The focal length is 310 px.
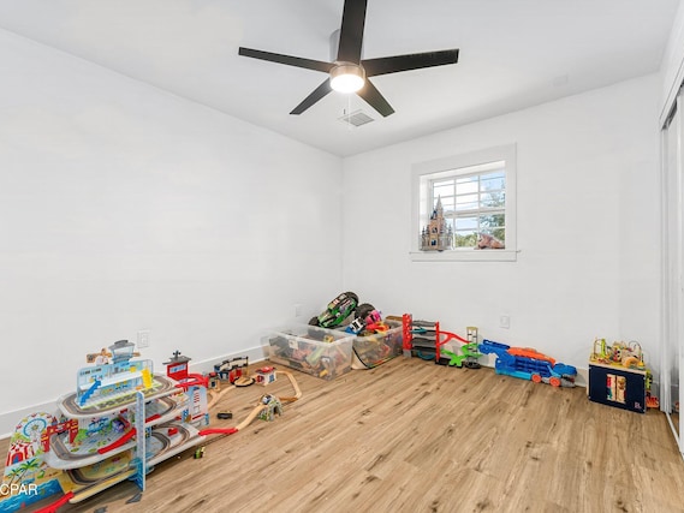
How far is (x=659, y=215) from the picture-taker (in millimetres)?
2550

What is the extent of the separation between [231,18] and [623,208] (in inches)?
133

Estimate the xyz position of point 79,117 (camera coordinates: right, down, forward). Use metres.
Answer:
(-1.98, -1.05, 2.33)

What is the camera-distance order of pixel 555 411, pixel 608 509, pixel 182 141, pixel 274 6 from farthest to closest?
1. pixel 182 141
2. pixel 555 411
3. pixel 274 6
4. pixel 608 509

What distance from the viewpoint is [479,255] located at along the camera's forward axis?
3490mm

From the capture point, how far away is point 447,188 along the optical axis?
392cm

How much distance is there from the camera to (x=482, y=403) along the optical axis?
2.55 metres

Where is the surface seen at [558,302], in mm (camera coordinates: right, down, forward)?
(2053, 435, 3037)

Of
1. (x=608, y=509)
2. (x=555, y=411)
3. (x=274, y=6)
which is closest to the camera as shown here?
(x=608, y=509)

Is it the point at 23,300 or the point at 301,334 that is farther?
the point at 301,334

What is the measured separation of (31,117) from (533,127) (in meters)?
4.19

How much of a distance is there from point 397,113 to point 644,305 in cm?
276

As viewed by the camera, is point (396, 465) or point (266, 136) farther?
point (266, 136)

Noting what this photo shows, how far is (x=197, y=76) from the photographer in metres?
2.59

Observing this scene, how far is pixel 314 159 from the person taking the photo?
14.1 feet

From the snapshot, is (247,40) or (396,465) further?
(247,40)

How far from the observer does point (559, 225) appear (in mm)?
3036

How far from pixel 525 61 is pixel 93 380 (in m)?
3.53

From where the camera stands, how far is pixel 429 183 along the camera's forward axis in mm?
4046

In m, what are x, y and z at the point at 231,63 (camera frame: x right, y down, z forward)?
(-0.86, -1.50, 2.42)

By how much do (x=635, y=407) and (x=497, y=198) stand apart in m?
2.15

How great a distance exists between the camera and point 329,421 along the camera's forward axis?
2258mm

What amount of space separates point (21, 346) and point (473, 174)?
4337mm
